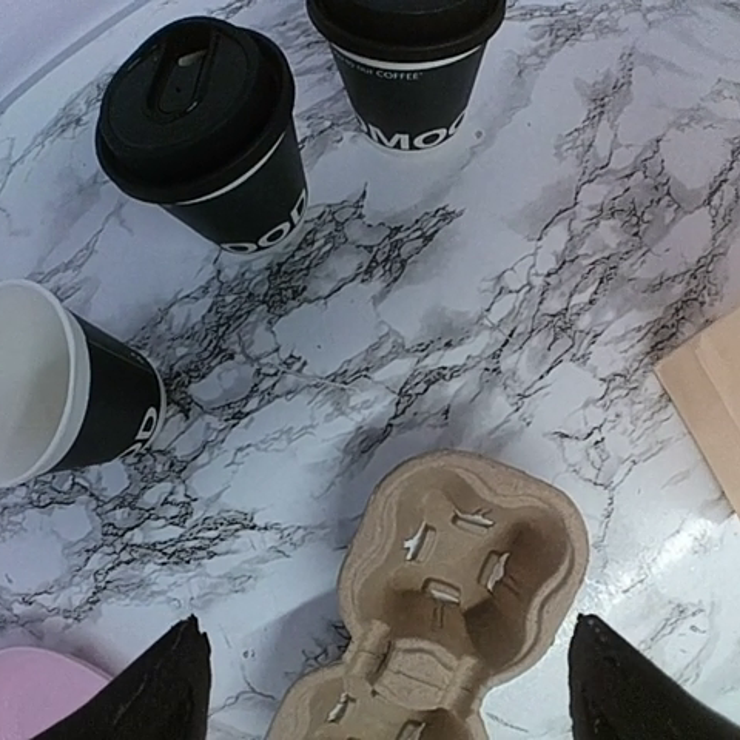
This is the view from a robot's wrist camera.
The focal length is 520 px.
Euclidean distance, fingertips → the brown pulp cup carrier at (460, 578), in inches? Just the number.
7.0

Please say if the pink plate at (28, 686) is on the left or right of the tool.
left

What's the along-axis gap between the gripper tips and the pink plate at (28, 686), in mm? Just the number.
78

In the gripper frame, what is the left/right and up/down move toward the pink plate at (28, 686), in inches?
left: 9.2, down: 7.8

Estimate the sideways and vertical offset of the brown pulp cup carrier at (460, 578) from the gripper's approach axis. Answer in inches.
right: 1.5, down: 4.5

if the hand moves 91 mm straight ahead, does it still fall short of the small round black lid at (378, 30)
yes

